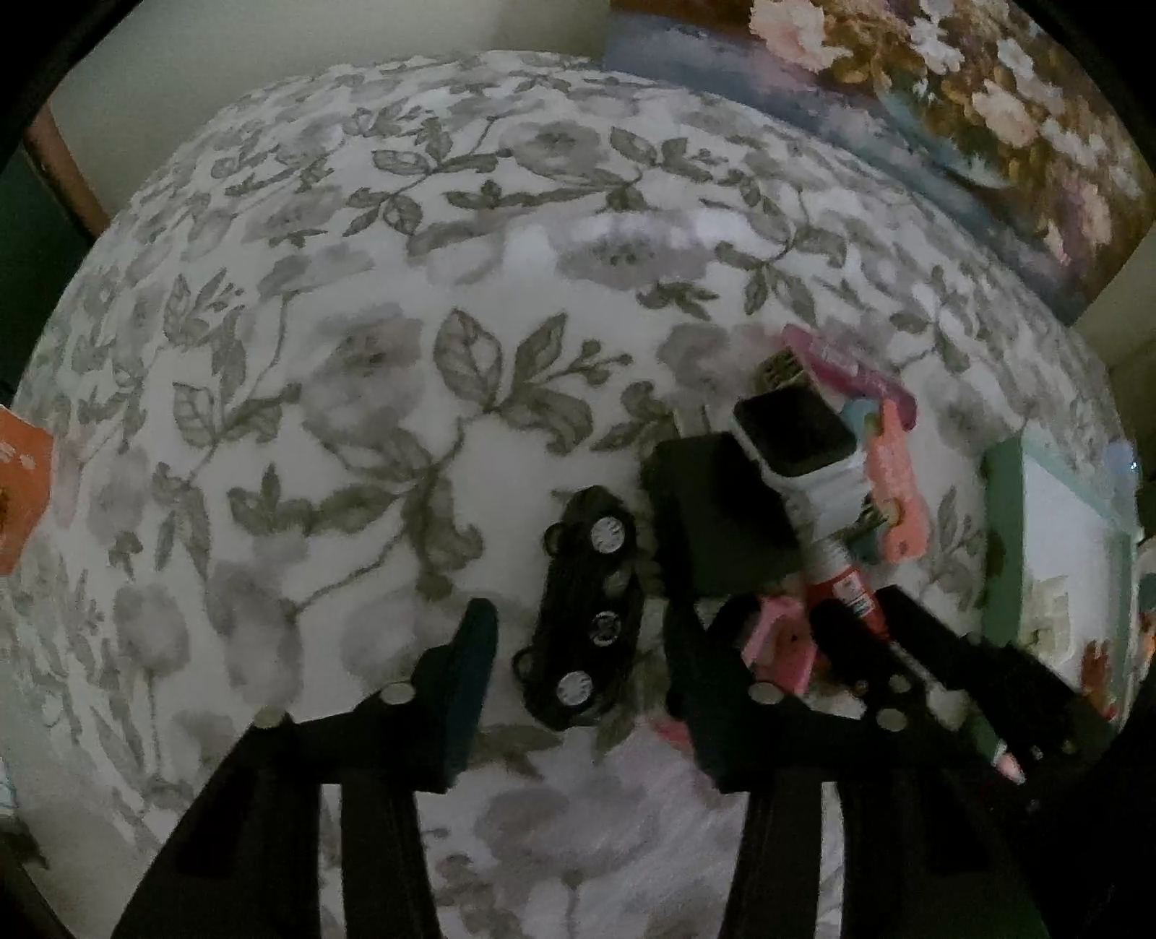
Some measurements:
nearer to lens (the floral cloth located at (407, 305) / the small black toy car located at (576, 663)):
the small black toy car
the small black toy car located at (576, 663) measured width:
3.0 centimetres
d(the small black toy car located at (576, 663), the floral cloth located at (407, 305)):
15.8 centimetres
